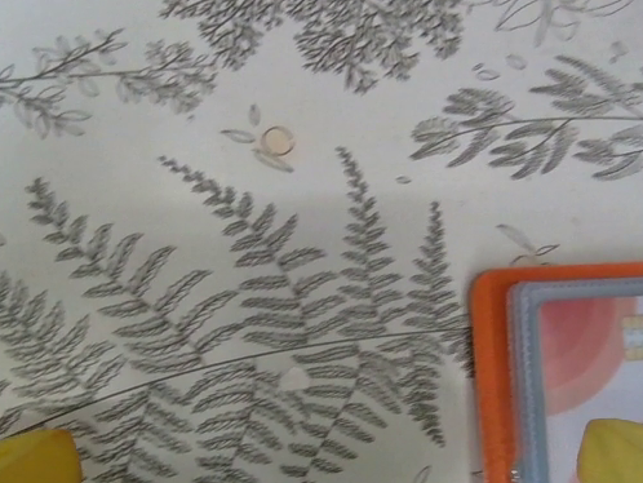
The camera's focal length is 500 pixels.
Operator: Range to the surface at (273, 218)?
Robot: roughly 4.9 in
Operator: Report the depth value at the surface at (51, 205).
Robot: roughly 4.5 in
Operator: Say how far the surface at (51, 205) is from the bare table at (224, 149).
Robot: roughly 1.6 in
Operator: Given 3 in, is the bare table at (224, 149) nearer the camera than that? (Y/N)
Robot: N
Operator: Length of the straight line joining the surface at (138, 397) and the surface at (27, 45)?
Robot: roughly 3.3 in
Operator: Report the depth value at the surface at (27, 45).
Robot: roughly 4.6 in
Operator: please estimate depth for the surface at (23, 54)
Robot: roughly 4.6 in
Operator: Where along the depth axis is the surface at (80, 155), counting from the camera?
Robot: roughly 4.6 in
